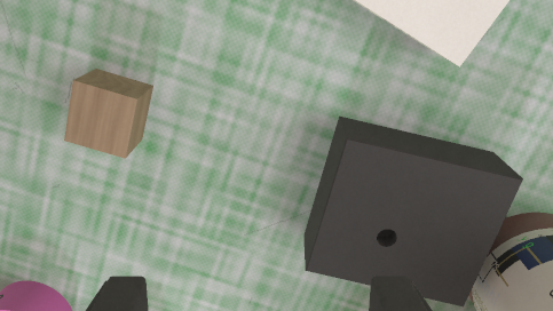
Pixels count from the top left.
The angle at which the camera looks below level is 71°.
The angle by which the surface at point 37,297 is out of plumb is 2°.
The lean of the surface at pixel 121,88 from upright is 1°.
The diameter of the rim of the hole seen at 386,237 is 0.3 inches.
